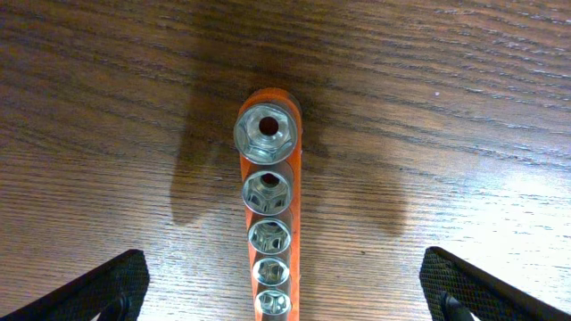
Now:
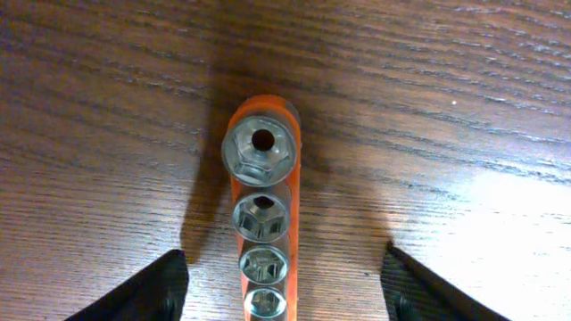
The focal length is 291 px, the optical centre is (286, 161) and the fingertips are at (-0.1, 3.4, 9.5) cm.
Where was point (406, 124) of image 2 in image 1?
[395, 113]
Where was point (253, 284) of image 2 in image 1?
[260, 254]
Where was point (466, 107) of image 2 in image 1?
[448, 97]
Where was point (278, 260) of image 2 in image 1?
[282, 233]
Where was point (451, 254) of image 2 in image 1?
[440, 233]
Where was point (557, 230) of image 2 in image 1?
[536, 210]
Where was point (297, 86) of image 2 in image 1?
[298, 80]
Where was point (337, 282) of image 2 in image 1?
[336, 260]
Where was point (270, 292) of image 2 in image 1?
[276, 263]
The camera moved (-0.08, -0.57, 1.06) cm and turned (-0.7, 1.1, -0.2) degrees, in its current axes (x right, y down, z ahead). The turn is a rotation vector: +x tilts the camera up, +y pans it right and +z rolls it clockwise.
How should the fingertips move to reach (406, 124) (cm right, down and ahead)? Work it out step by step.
Same point in image 1: (395, 113)
Lens distortion: small
Corrected for the turn = (395, 113) rotated by (0.7, -1.1, 0.2) degrees = (389, 110)
Shift in x = 389 − 406 = -17 px
Pixels from centre = 389 − 286 = 103 px
Depth = (focal length × move right − pixels from centre × move ahead) ÷ shift = (291 × (-0.08) − 103 × 1.06) ÷ (-17) = (-23.28 − 109.18) ÷ (-17) = -132.46 ÷ (-17) = 7.8 cm
Right of the camera = (x − centre x) × depth ÷ focal length = (406 − 286) × 7.8 ÷ 291 = 3.2 cm
Down from the camera = (y − centre y) × depth ÷ focal length = (124 − 161) × 7.8 ÷ 291 = -1.0 cm
From the fingertips = (right, down, depth) − fingertips = (3.2, -1.0, 7.8) − (-0.1, 3.4, 9.5) = (3.3, -4.4, -1.7) cm
Is that point where the fingertips would close? no
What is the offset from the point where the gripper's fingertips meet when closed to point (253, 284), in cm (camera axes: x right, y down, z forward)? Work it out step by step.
Same point in image 1: (260, 254)
Lens distortion: small
Corrected for the turn = (260, 254) rotated by (0.7, -1.1, 0.2) degrees = (254, 250)
Shift in y = 250 − 284 = -34 px
Pixels from centre = 250 − 161 = 89 px
Depth = (focal length × move down − pixels from centre × move ahead) ÷ shift = (291 × (-0.57) − 89 × 1.06) ÷ (-34) = (-165.87 − 94.34) ÷ (-34) = -260.21 ÷ (-34) = 7.7 cm
Right of the camera = (x − centre x) × depth ÷ focal length = (253 − 286) × 7.7 ÷ 291 = -0.9 cm
Down from the camera = (y − centre y) × depth ÷ focal length = (284 − 161) × 7.7 ÷ 291 = 3.3 cm
From the fingertips = (right, down, depth) − fingertips = (-0.9, 3.3, 7.7) − (-0.1, 3.4, 9.5) = (-0.8, -0.1, -1.8) cm
Is that point where the fingertips would close? yes
